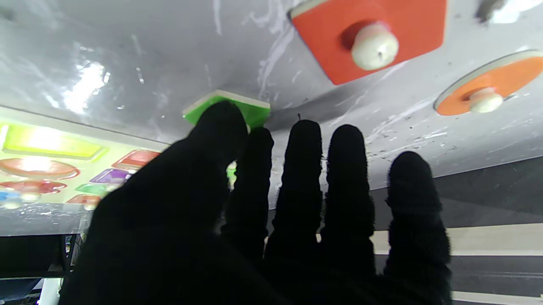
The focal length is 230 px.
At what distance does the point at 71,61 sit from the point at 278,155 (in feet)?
0.46

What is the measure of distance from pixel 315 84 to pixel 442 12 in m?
0.05

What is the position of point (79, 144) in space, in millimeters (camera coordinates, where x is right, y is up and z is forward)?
(-113, 3, 133)

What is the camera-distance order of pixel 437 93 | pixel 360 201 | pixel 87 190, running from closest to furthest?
pixel 360 201, pixel 437 93, pixel 87 190

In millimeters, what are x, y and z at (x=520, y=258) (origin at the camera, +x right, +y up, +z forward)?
(314, -140, 287)

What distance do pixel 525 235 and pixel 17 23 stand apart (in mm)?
473

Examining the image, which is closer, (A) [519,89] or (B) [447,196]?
(A) [519,89]

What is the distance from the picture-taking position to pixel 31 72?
8.3cm

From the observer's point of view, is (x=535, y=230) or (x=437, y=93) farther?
(x=535, y=230)

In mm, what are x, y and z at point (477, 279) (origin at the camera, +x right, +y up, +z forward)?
(281, -180, 313)

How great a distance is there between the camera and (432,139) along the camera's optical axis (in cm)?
19.9

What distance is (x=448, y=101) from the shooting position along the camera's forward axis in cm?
13.0

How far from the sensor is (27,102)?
98mm

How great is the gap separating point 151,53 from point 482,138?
26.9 cm

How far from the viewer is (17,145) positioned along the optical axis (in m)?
0.13

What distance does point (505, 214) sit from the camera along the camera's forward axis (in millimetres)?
301

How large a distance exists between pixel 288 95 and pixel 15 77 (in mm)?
107

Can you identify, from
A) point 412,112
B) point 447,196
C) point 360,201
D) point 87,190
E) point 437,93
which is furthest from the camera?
point 447,196

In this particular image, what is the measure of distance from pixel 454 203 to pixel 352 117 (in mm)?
309

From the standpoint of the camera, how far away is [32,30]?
2.64 inches

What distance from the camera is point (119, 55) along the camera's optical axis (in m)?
0.08

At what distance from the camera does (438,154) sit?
24.5cm
